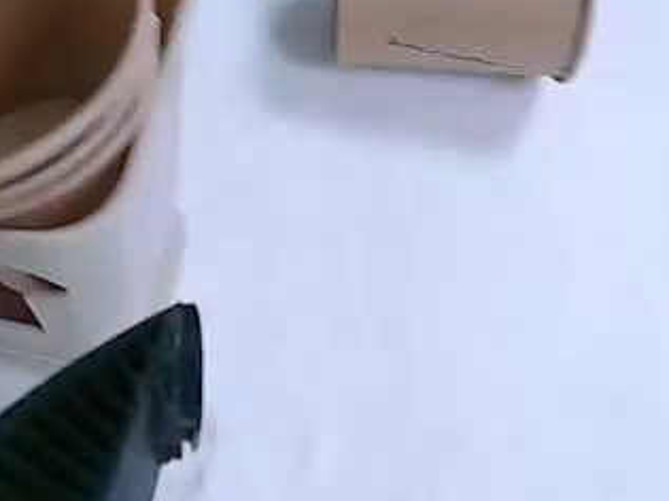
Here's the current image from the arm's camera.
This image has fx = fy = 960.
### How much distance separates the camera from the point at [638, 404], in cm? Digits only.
34.9

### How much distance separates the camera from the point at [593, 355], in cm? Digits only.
35.2

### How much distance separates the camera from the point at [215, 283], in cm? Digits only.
34.0

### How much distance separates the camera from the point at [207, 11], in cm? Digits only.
37.2

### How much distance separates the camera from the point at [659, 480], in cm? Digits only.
34.2

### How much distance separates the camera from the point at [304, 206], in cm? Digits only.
35.3

